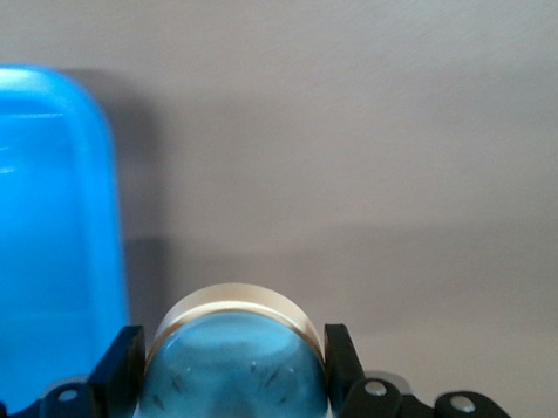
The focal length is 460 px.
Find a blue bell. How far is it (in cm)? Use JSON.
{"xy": [233, 377], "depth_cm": 12.5}
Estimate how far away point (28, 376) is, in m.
0.261
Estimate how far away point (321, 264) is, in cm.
25.0
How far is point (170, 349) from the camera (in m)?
0.132
